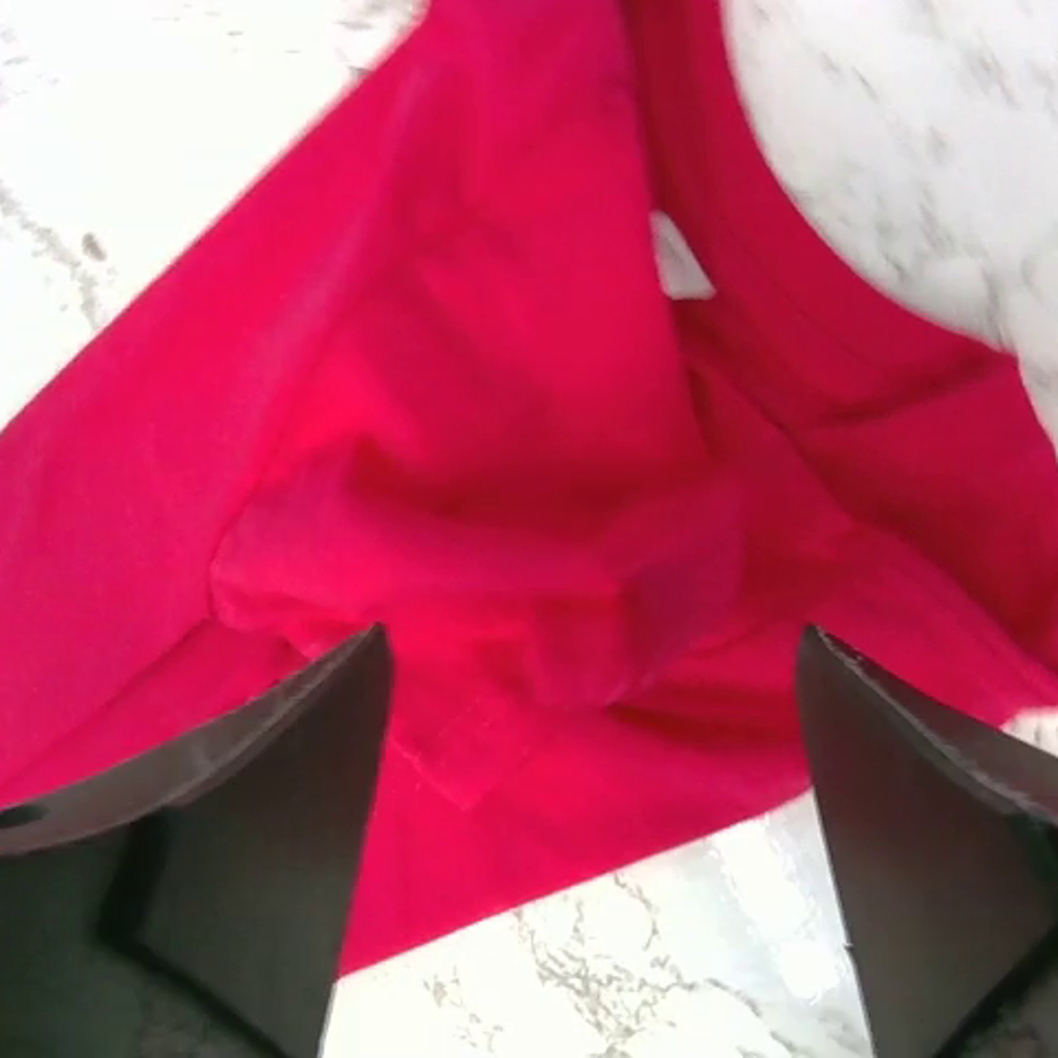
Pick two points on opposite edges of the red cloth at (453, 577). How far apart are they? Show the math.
Real span ≈ 24.3 cm
Opposite edges: (293, 149), (568, 881)
Apparent span = √((568 − 293)² + (881 − 149)²) = 782 px
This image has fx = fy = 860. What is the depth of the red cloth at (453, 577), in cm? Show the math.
Depth = focal length × real span / apparent span = 860 × 24.3 / 782 = 26.7 cm
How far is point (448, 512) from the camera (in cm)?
24.5
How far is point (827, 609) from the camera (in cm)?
20.5
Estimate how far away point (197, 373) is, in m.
0.294
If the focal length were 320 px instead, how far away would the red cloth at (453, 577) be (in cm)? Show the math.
Depth = focal length × real span / apparent span = 320 × 24.3 / 782 = 9.9 cm
